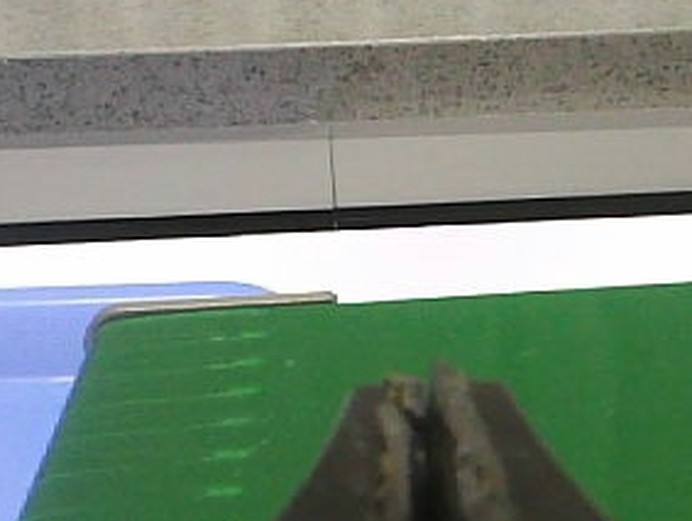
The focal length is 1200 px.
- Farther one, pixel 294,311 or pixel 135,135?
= pixel 135,135
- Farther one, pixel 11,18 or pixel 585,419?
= pixel 11,18
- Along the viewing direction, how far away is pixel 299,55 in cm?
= 54.1
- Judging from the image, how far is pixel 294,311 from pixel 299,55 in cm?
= 19.1
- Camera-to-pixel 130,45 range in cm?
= 55.3
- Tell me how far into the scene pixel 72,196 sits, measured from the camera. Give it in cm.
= 58.8
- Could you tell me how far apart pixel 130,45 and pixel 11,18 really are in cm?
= 8.2
